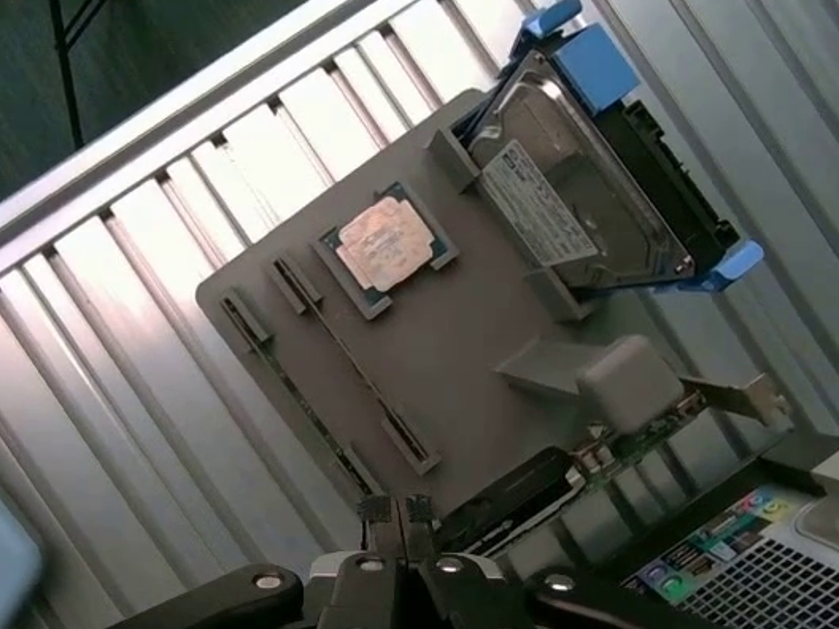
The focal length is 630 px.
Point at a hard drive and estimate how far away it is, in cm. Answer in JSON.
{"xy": [598, 200], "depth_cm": 24.0}
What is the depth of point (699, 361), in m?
0.374
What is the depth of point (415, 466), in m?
0.341
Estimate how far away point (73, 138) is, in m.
1.148
